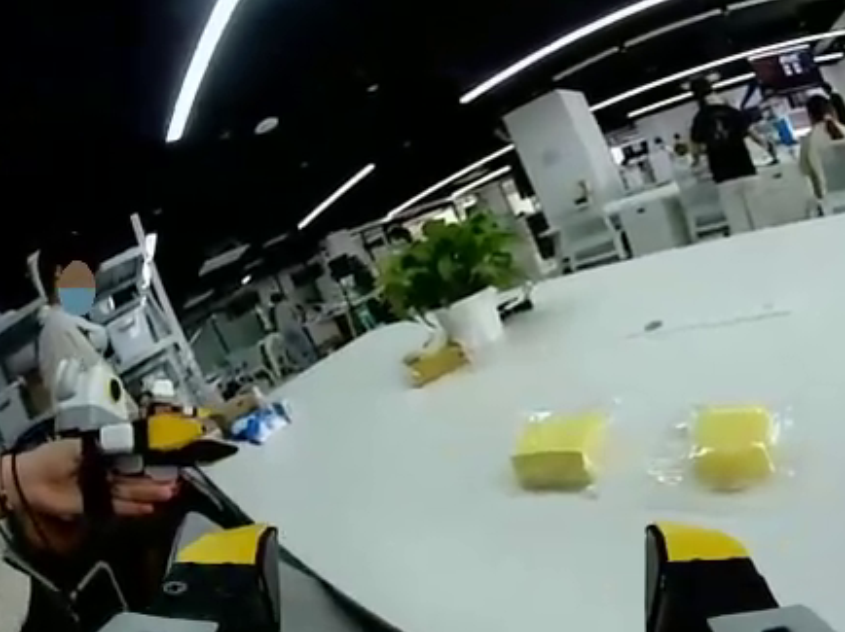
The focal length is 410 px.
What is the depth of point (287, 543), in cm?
49.9
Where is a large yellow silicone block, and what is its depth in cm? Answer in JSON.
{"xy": [559, 446], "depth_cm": 39.7}
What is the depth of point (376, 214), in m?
6.02
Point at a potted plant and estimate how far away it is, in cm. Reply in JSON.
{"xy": [450, 271], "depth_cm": 90.2}
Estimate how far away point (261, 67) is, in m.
2.32
